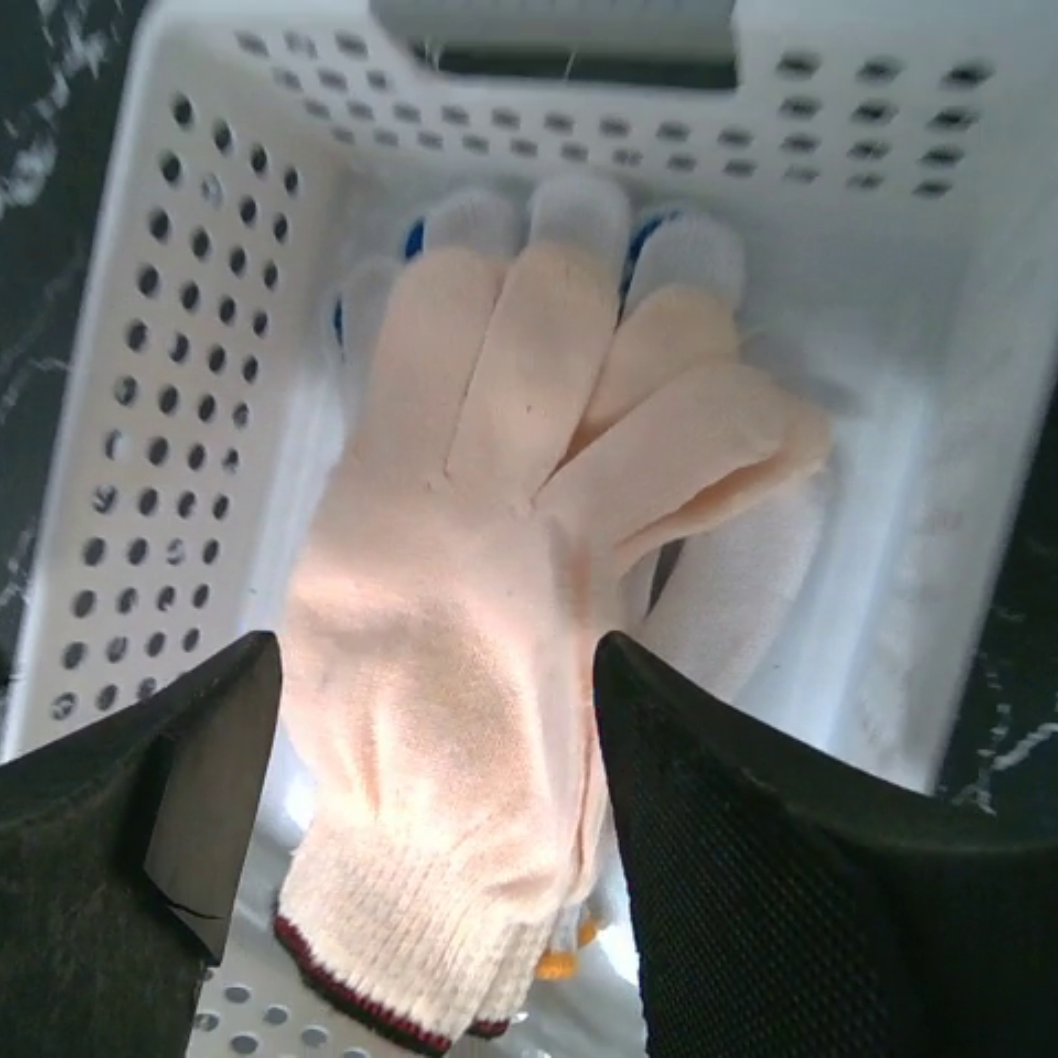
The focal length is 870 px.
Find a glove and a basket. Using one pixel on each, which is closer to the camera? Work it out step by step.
Glove: at (466, 556), depth ≈ 22.9 cm
Basket: at (907, 159), depth ≈ 19.3 cm
Compare the depths: 19.3 < 22.9
Closer: basket
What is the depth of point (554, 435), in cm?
22.1
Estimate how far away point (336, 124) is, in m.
0.252
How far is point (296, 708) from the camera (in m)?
0.242
